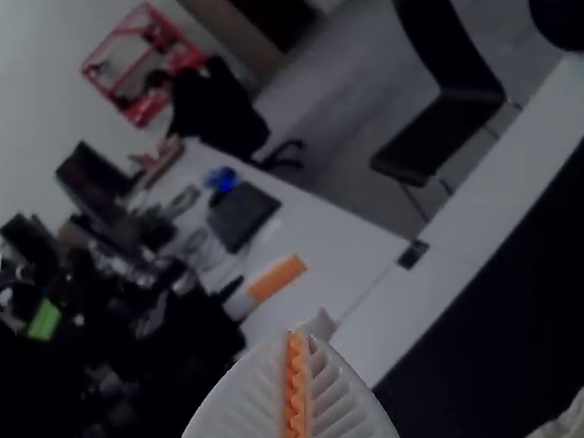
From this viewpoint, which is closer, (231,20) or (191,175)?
(191,175)

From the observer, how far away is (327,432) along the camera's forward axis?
11.6 cm

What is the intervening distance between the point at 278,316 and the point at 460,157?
93.6 cm

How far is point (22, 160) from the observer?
428.2 centimetres

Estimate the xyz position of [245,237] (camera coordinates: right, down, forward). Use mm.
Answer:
(-111, 44, 1434)

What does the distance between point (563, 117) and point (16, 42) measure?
4427 mm

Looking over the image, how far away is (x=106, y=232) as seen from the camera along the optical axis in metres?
1.795

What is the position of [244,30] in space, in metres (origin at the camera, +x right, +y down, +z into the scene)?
(-0.427, -1.706, 5.188)

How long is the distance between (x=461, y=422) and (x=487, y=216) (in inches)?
12.54

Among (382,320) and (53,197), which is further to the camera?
(53,197)

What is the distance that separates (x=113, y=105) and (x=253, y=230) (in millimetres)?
3553

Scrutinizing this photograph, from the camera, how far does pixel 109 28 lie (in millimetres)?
4500

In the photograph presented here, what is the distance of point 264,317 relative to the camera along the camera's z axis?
3.451 feet

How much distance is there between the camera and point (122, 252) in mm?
1814

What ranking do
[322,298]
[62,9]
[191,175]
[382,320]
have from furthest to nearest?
[62,9]
[191,175]
[322,298]
[382,320]

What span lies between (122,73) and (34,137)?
2.942 feet

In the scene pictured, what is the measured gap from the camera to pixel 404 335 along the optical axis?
72.0cm

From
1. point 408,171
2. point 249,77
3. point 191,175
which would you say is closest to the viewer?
point 408,171

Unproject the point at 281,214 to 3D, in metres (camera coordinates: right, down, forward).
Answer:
(-0.025, -0.010, 1.371)

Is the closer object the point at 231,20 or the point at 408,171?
the point at 408,171

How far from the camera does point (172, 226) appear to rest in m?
2.105

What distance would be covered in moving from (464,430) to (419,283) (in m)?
0.276

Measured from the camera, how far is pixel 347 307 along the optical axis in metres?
0.871
